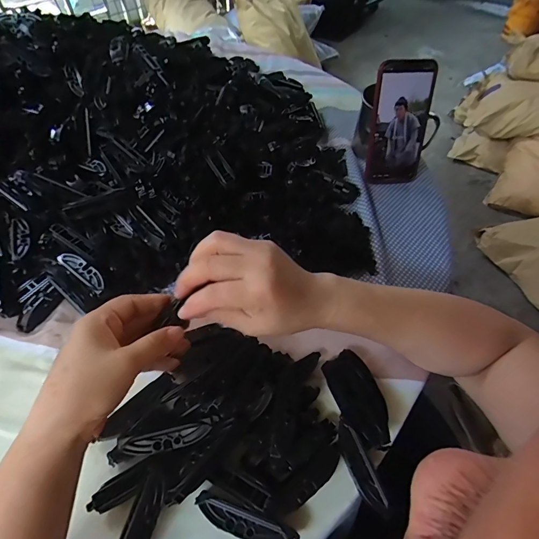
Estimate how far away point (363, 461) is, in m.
0.30
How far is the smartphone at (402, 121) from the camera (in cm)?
48.9
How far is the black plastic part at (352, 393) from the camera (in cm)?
33.2
